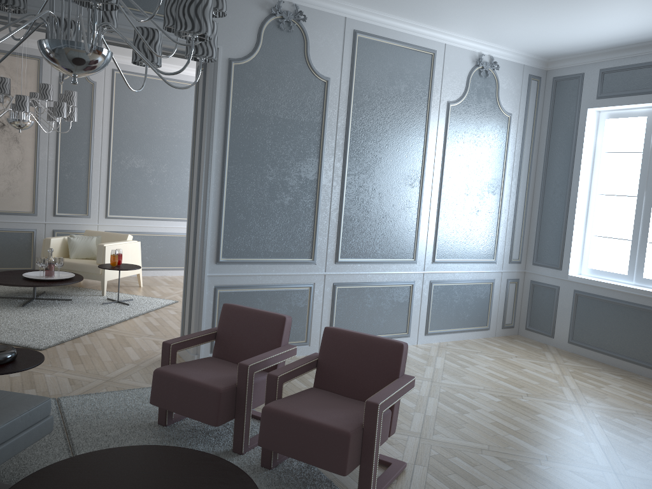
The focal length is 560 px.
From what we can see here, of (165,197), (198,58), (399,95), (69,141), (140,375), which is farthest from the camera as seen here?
(165,197)

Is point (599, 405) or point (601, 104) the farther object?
point (601, 104)

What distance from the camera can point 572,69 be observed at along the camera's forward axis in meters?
5.32

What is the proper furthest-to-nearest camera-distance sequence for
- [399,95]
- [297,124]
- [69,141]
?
[69,141] > [399,95] > [297,124]

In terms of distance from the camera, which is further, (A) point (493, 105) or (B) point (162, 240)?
(B) point (162, 240)

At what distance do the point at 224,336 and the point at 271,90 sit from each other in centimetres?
185

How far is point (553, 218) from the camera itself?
5.45m

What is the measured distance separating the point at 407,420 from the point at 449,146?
2594mm

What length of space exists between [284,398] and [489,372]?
93.3 inches

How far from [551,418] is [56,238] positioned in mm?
5279

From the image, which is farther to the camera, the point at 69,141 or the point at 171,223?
the point at 171,223

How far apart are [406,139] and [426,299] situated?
144 centimetres

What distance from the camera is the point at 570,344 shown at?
17.3ft

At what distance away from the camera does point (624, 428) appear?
139 inches

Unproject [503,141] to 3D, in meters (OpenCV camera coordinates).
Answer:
(1.68, -0.89, 5.36)

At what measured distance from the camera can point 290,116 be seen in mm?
4201

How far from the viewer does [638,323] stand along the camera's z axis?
186 inches

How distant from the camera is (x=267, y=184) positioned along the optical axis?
13.7ft

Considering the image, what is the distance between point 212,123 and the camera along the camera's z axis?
391cm

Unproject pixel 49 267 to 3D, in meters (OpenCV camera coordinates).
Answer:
(-2.72, 0.32, 5.57)

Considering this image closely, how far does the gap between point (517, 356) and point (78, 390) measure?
139 inches

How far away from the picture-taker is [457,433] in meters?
3.24

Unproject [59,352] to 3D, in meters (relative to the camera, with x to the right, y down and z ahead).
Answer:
(-1.94, 0.86, 4.11)
